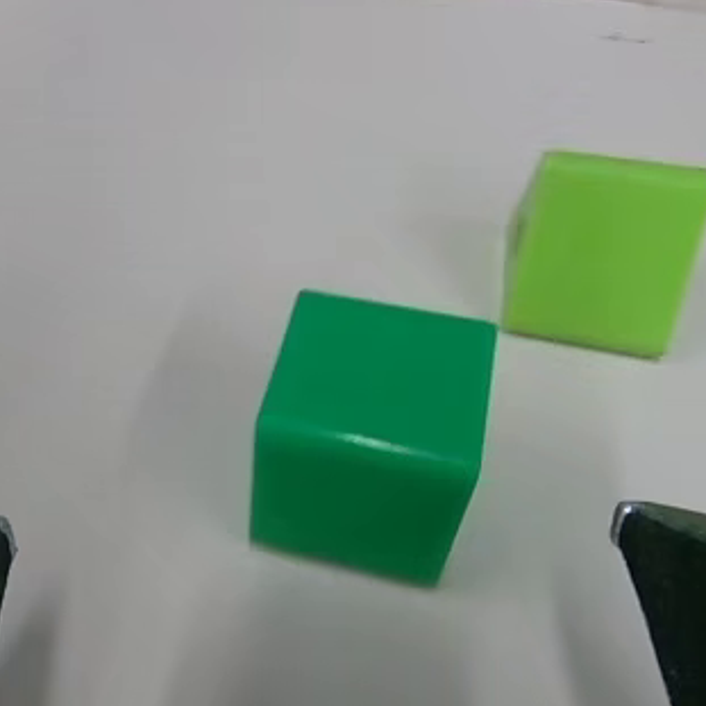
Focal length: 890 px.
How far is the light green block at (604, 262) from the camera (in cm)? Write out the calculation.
Real size ≈ 3.5 cm
Endpoints: (587, 349), (625, 160)
Apparent size = sqrt((625 - 587)^2 + (349 - 160)^2) = 193 px
Distance from the camera = focal length * real size / apparent size = 890 * 3.5 / 193 = 16.1 cm
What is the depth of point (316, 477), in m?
0.117
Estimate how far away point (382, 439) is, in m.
0.113
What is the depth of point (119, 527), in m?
0.138
